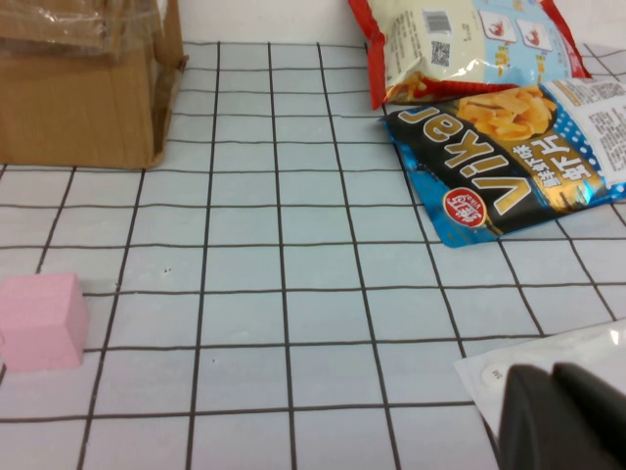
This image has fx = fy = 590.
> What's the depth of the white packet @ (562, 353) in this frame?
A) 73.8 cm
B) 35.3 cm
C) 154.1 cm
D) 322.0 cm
B)
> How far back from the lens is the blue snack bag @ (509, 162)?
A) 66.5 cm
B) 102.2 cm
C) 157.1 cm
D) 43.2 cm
D)
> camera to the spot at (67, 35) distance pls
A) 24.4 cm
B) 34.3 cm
B)
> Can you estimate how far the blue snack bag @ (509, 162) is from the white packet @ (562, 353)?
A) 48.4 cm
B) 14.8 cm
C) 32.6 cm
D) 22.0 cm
B)
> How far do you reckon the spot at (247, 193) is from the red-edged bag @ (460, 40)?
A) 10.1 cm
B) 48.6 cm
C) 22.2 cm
C)
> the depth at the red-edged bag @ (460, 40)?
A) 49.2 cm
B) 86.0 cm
A)
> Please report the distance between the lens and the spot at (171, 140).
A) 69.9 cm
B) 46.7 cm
B)
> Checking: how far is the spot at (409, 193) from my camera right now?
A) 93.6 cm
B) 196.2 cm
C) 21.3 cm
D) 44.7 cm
D)
